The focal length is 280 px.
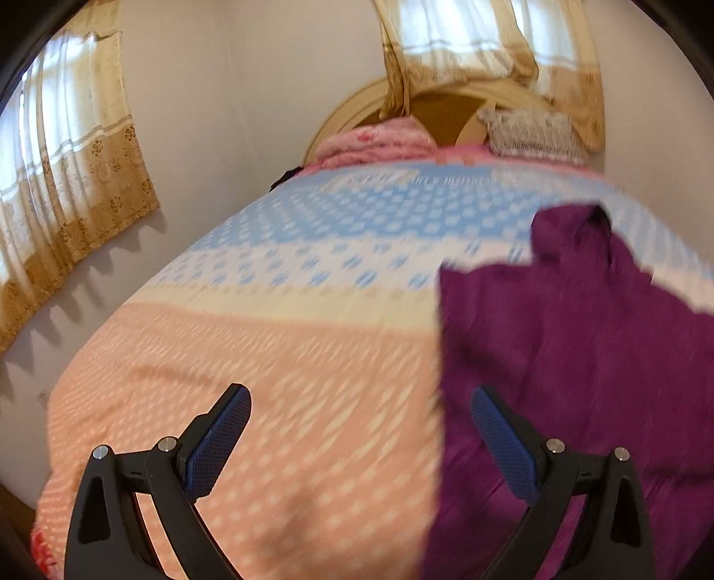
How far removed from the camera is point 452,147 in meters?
1.334

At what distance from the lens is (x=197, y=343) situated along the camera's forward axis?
33.0cm

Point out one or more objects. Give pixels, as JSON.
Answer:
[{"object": "side curtain", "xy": [76, 179]}]

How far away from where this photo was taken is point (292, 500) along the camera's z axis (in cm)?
16.5

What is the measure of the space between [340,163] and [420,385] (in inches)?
46.32

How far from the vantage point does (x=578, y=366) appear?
6.88 inches

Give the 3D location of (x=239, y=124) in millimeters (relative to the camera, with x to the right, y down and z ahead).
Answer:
(-901, -1370, 1590)

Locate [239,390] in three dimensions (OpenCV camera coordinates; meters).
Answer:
(-0.047, 0.032, 0.097)

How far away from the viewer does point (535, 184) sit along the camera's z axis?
670mm

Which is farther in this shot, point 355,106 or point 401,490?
point 355,106

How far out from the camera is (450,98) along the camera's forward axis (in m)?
1.180

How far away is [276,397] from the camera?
0.248 meters

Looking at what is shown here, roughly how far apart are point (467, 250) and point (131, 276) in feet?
5.131

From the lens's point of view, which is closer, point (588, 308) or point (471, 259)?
point (588, 308)

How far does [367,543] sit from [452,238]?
1.425 ft

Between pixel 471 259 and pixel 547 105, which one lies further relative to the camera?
pixel 547 105

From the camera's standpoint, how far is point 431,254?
0.406m

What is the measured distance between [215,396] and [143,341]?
0.229 m
